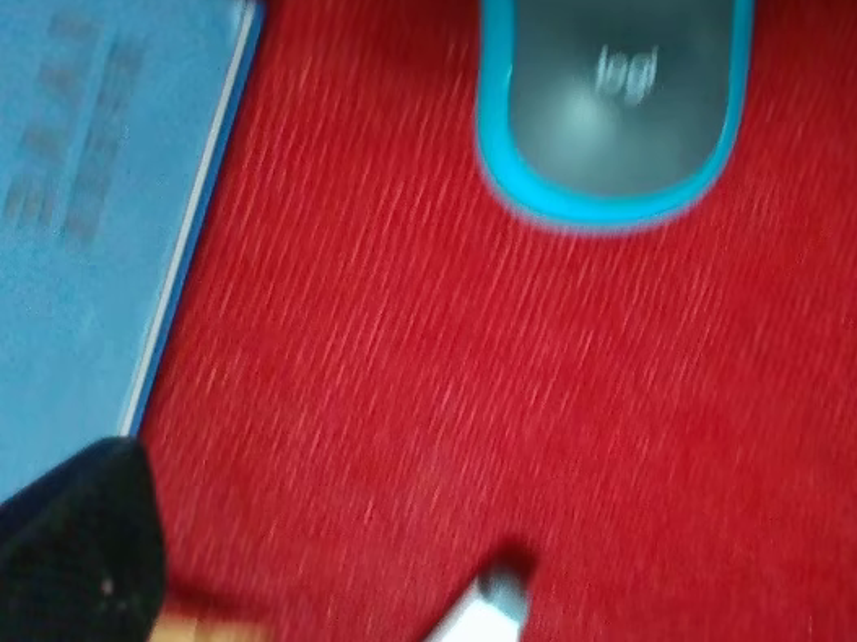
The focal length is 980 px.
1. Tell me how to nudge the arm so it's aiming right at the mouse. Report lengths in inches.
right by 0.5, up by 1.7
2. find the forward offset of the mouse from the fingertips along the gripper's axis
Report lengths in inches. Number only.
3.1
